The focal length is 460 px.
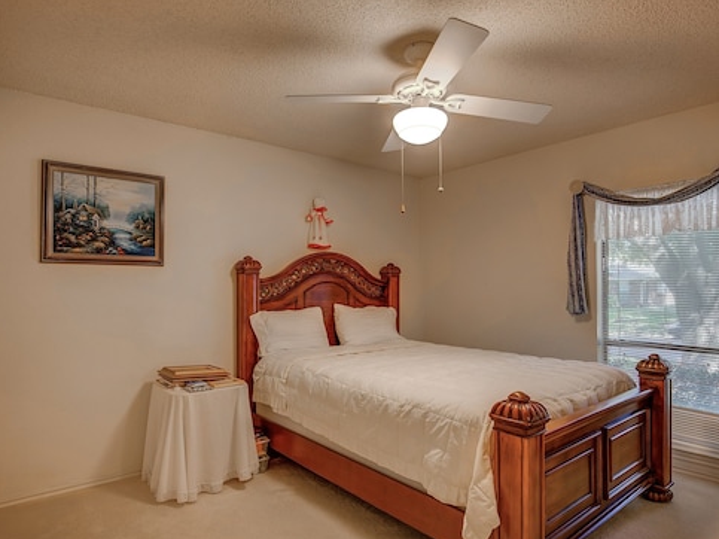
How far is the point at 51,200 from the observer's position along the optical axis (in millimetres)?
2794

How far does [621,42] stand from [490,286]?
241 cm

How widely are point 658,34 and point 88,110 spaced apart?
3.27 metres

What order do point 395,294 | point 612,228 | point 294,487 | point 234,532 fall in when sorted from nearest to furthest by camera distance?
point 234,532 → point 294,487 → point 612,228 → point 395,294

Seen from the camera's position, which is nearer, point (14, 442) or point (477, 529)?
point (477, 529)

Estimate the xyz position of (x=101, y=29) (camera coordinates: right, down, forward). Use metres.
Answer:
(-1.20, -1.11, 2.12)

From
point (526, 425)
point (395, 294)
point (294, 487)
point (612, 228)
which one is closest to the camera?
point (526, 425)

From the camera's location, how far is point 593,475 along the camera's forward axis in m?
2.28

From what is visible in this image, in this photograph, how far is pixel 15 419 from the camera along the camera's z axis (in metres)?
2.65

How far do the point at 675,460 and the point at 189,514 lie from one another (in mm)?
3232

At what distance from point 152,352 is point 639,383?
3.17 metres

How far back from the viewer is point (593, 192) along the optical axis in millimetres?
3654

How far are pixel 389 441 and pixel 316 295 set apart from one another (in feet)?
6.50

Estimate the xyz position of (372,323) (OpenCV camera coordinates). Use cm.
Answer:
(11, 48, 407)

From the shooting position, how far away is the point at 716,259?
3167 mm

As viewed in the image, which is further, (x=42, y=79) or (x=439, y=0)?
(x=42, y=79)

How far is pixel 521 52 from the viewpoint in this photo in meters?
2.42

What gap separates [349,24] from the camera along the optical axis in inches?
83.5

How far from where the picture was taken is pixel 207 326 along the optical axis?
3449 millimetres

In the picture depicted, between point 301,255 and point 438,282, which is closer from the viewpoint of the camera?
point 301,255

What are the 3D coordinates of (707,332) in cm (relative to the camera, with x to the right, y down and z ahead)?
(232, 43, 320)

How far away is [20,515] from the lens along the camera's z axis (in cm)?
247

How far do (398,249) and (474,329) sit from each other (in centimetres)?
111
